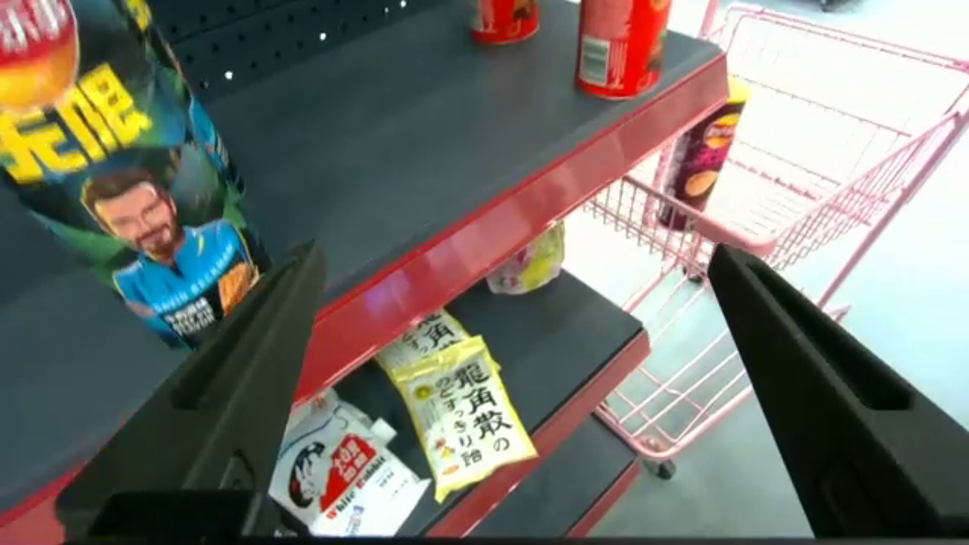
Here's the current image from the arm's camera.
Q: How far does the yellow bag at (473, 433) lie from the point of view of this shot?
A: 625mm
Q: What's the minimum gripper opening that fits around the yellow bag at (473, 433)?
A: 123mm
Q: Estimate how far from the lens the can at (621, 23) is.
A: 341mm
